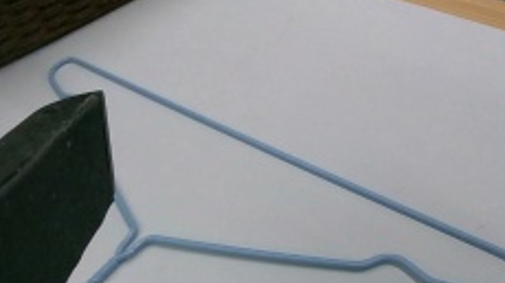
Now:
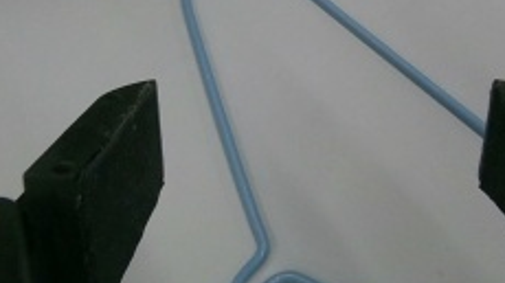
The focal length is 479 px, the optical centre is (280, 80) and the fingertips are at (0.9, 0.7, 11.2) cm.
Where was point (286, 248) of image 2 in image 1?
[149, 226]
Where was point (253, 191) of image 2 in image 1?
[127, 203]
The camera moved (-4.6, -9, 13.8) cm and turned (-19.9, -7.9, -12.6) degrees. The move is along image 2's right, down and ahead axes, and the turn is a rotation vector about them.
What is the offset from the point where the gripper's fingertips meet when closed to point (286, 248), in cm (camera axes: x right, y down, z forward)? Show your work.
Match in image 1: (149, 226)
Lens distortion: small
With the camera's turn undone = (149, 226) rotated by (19.9, 7.9, 12.6) degrees = (212, 32)
Shift in y = 32 - 248 = -216 px
Pixels from centre = 32 - 80 = -48 px
Depth = (focal length * move down - pixels from centre * move ahead) / shift = (479 * (-9) - (-48) * 13.8) / (-216) = (-4311 - (-662.4)) / (-216) = -3648.6 / (-216) = 16.9 cm
Right of the camera = (x - centre x) * depth / focal length = (286 - 280) * 16.9 / 479 = 0.2 cm
Down from the camera = (y - centre y) * depth / focal length = (248 - 80) * 16.9 / 479 = 5.9 cm
From the fingertips = (right, down, depth) - fingertips = (0.2, 5.9, 16.9) - (0.9, 0.7, 11.2) = (-0.7, 5.2, 5.7) cm
Between the fingers? no
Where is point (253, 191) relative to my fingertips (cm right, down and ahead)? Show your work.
Match in image 1: (127, 203)
Lens distortion: small
With the camera's turn undone = (127, 203) rotated by (19.9, 7.9, 12.6) degrees = (195, 6)
Shift in y = 6 - 191 = -185 px
Pixels from centre = 6 - 80 = -74 px
Depth = (focal length * move down - pixels from centre * move ahead) / shift = (479 * (-9) - (-74) * 13.8) / (-185) = (-4311 - (-1021.2)) / (-185) = -3289.8 / (-185) = 17.8 cm
Right of the camera = (x - centre x) * depth / focal length = (253 - 280) * 17.8 / 479 = -1.0 cm
Down from the camera = (y - centre y) * depth / focal length = (191 - 80) * 17.8 / 479 = 4.1 cm
From the fingertips = (right, down, depth) - fingertips = (-1.0, 4.1, 17.8) - (0.9, 0.7, 11.2) = (-1.9, 3.4, 6.6) cm
Between the fingers? no
